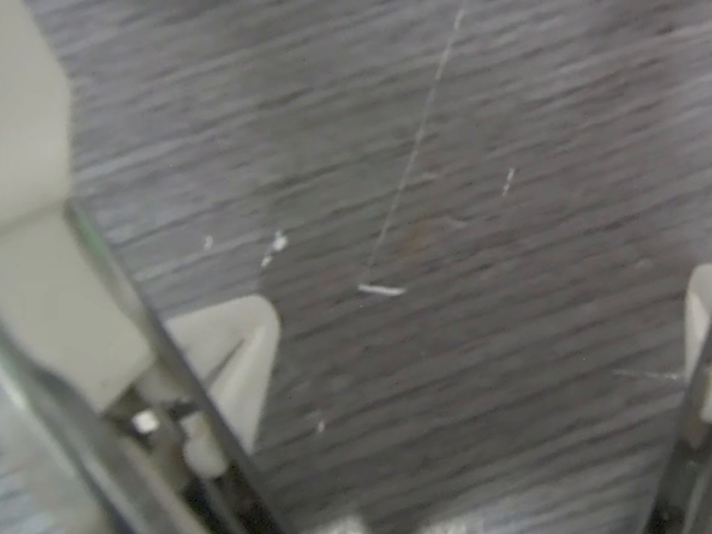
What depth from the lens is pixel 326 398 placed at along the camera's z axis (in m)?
0.10

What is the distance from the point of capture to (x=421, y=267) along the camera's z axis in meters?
0.09

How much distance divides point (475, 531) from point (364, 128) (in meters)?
0.07

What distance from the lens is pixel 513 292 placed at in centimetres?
9.2

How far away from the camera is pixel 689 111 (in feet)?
0.26

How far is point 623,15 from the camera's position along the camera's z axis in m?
0.08

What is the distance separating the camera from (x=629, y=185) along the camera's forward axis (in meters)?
0.09

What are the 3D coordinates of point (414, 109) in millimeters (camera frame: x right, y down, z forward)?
(9, -23, 89)

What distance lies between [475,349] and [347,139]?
0.125 feet

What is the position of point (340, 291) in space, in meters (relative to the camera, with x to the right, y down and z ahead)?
(-0.001, 0.003, 0.098)

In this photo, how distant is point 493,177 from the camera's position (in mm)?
89

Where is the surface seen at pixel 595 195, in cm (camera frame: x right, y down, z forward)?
(3.8, -1.1, 8.6)

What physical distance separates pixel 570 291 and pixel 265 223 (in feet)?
0.16

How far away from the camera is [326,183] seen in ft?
0.31

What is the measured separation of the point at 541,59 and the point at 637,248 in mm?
33

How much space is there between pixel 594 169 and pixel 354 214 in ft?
0.13

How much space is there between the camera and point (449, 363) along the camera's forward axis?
9.7cm

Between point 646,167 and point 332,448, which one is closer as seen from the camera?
point 646,167

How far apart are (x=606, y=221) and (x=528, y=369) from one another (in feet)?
0.09
